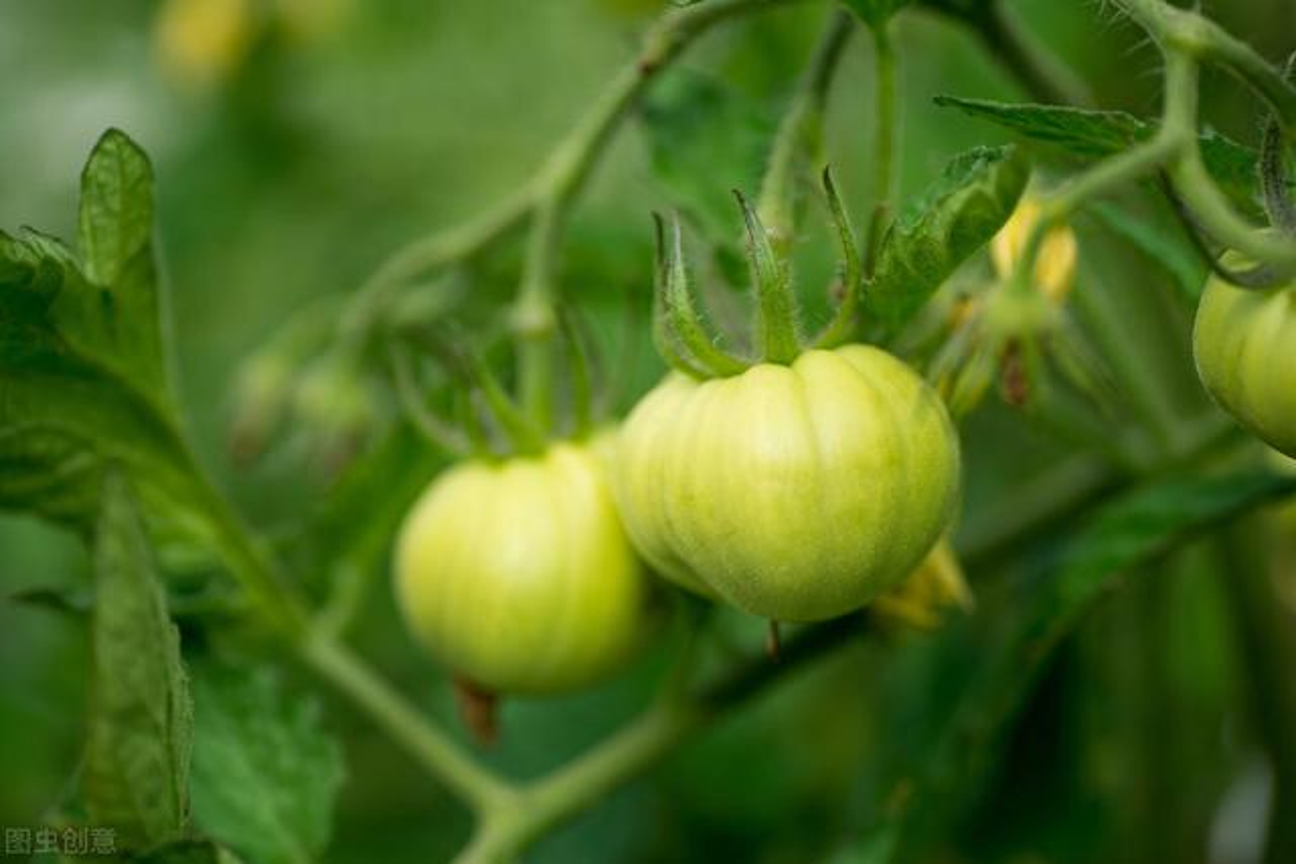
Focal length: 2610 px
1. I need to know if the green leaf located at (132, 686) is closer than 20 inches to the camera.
Yep
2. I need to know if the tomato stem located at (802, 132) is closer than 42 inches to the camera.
Yep
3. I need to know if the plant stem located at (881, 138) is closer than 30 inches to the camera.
Yep
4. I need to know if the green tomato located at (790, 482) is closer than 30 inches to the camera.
Yep
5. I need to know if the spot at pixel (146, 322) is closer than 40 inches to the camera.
Yep
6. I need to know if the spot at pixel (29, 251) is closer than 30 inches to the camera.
Yep
